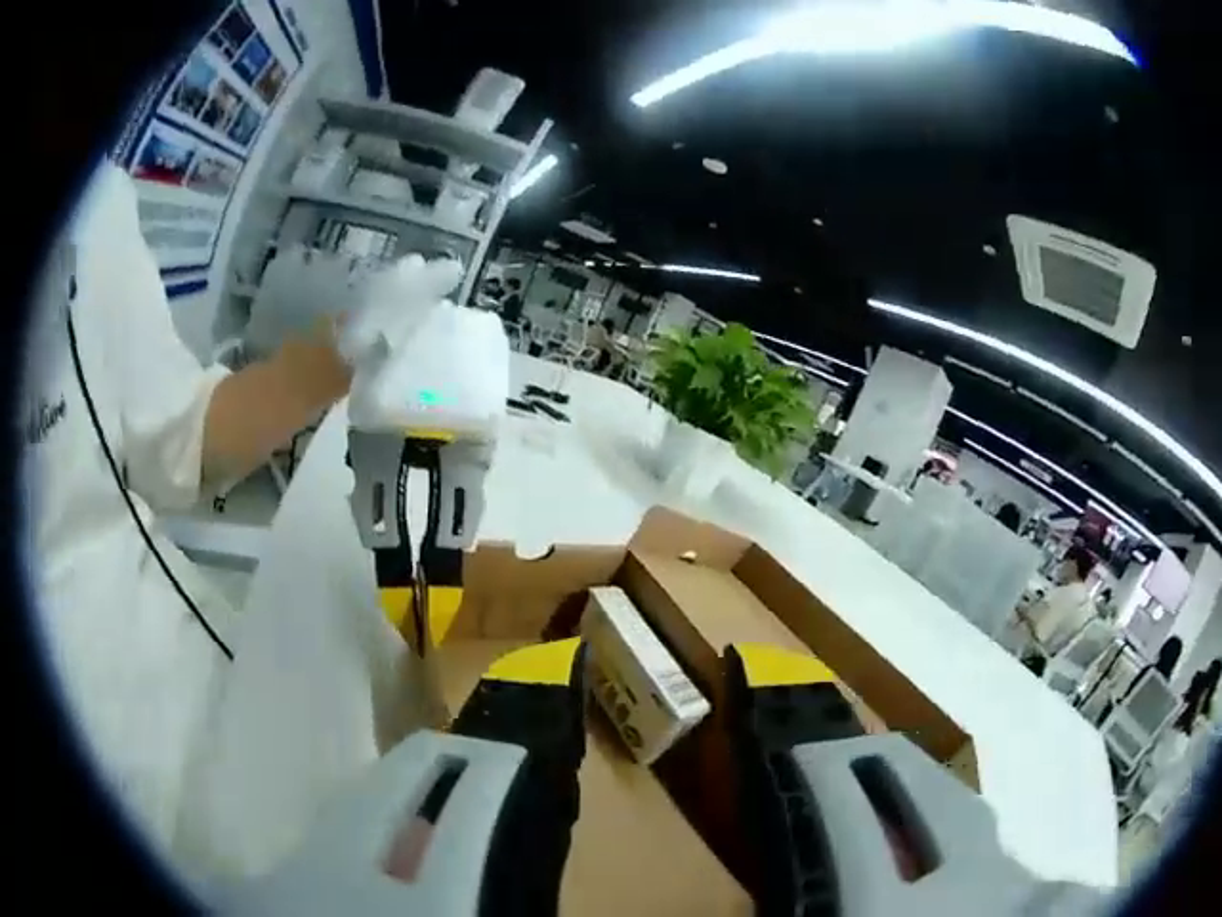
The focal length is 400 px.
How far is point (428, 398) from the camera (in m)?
0.136
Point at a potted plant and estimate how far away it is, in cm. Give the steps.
Position in the image: (732, 402)
Edges: (670, 418), (808, 396)
Span in pixels = √((808 − 670)² + (418 − 396)²) = 140 px
True span ≈ 26.2 cm
Distance = focal length × true span ÷ span in pixels = 400 × 26.2 ÷ 140 = 74.9 cm
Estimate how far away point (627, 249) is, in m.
4.679
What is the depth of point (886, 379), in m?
4.465
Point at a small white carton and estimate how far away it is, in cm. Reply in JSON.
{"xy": [646, 696], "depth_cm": 21.3}
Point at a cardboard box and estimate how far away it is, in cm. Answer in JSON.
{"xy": [715, 612], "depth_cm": 27.4}
